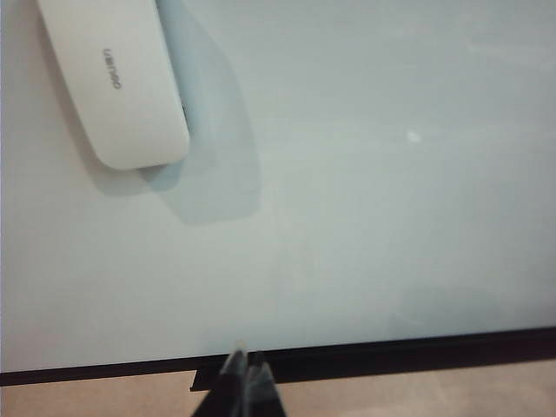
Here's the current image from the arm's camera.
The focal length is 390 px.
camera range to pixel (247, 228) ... 12.1 inches
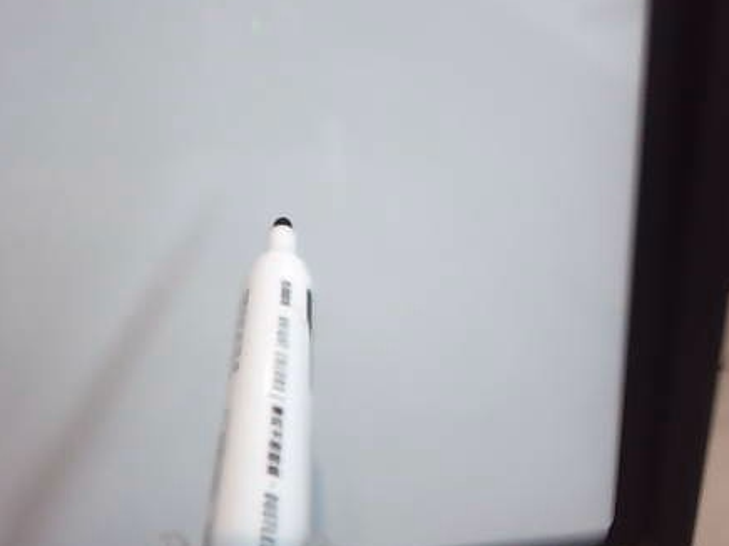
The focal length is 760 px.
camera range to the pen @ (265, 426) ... 4.8 inches
